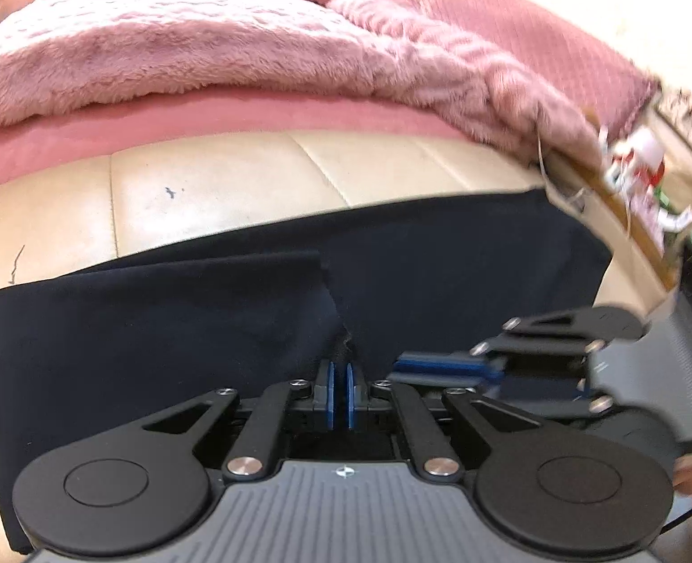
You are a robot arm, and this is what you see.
Report the depth value at the spot at pixel <238, 249>. Roughly is fine.
Answer:
21 centimetres, roughly.
Tell me the distance from the camera to the spot at pixel <198, 75>. Roughly is fine.
Answer:
It's 30 centimetres away.
Need depth of the fluffy pink blanket at <208, 57> from the camera. Roughly is fine.
Answer:
Maybe 30 centimetres.
What's the camera depth reading for the spot at pixel <307, 59>? Roughly is fine.
Answer:
Estimated at 37 centimetres.
